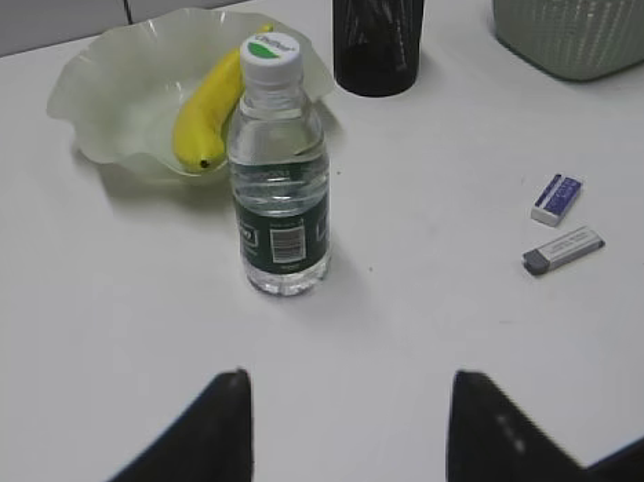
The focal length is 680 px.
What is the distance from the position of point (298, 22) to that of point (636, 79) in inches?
12.80

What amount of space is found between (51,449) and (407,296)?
22.8 centimetres

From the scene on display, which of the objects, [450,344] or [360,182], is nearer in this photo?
[450,344]

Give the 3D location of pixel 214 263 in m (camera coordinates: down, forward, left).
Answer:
(0.016, 0.467, 0.074)

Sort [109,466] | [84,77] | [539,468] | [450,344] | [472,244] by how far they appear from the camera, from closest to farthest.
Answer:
1. [539,468]
2. [109,466]
3. [450,344]
4. [472,244]
5. [84,77]

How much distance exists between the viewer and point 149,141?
0.570 metres

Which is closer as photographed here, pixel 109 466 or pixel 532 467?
pixel 532 467

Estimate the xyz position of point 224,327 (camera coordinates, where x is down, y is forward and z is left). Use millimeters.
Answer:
(54, 430, 62)

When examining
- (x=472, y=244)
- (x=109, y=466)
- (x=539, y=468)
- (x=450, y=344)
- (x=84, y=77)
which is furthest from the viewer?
(x=84, y=77)

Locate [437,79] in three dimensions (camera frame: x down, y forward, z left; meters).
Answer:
(-0.147, 0.614, -0.105)

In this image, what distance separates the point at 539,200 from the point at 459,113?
4.91 inches

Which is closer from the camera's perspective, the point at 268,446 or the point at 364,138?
the point at 268,446

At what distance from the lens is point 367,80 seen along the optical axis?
1.945 feet

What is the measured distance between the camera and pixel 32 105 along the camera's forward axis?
0.599m

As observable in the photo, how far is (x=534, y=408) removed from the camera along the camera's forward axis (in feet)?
1.268

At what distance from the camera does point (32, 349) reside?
423 mm

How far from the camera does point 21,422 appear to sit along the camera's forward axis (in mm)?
389

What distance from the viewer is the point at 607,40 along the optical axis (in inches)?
22.21

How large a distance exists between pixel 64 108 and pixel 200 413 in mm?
477

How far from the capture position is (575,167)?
0.528 m

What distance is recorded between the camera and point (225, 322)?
17.04 inches

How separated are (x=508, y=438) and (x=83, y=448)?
336mm

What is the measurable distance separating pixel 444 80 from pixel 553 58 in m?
0.096
